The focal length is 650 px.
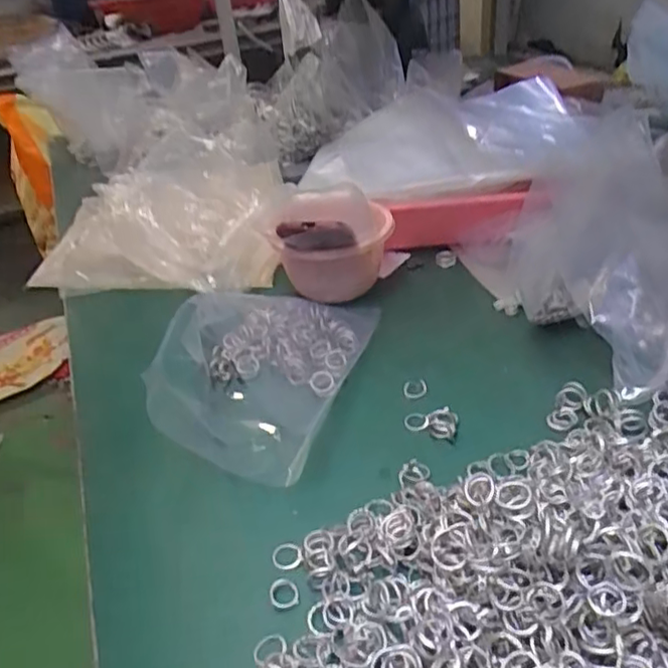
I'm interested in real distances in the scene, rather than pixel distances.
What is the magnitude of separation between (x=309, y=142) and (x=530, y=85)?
0.352m

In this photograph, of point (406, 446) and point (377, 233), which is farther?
point (377, 233)

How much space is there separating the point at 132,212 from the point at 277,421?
0.355 metres

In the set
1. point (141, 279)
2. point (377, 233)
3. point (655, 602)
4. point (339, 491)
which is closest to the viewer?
point (655, 602)

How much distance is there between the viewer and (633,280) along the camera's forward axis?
0.578m

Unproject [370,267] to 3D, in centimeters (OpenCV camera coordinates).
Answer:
(4.1, -7.5, 72.7)

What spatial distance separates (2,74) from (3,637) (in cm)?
115.5

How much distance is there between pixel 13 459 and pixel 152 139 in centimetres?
93.7

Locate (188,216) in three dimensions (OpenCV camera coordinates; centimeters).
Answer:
(-17.2, -13.9, 76.6)

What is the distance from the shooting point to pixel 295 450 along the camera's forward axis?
0.562 meters

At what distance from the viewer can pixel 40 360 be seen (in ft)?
6.057

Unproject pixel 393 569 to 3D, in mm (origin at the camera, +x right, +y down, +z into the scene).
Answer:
(41, 164, 449)

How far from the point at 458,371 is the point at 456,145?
33.0 cm

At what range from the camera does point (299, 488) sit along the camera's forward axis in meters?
0.520

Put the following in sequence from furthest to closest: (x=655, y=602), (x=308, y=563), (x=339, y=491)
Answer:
(x=339, y=491) > (x=308, y=563) > (x=655, y=602)

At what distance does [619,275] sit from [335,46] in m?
0.614

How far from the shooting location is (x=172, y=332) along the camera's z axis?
0.536 meters

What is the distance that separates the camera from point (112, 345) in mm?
743

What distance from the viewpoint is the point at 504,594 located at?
38.1cm

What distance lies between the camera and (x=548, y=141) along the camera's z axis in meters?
0.863

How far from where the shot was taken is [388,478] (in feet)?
1.724

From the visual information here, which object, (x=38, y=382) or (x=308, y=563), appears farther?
(x=38, y=382)
